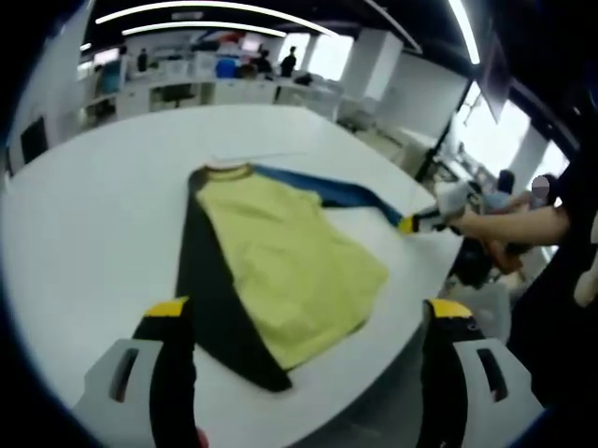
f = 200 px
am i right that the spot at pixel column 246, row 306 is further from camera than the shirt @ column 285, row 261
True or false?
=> False
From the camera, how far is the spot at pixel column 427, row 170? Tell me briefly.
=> Roughly 36.6 in.
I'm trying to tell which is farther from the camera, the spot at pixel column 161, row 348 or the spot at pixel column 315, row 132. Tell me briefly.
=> Farther: the spot at pixel column 315, row 132
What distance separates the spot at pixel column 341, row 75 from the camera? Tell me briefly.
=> Around 184.1 in.
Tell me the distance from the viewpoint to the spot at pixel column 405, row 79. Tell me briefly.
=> About 144.8 in from the camera.
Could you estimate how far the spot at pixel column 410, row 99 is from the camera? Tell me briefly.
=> About 150.3 in.
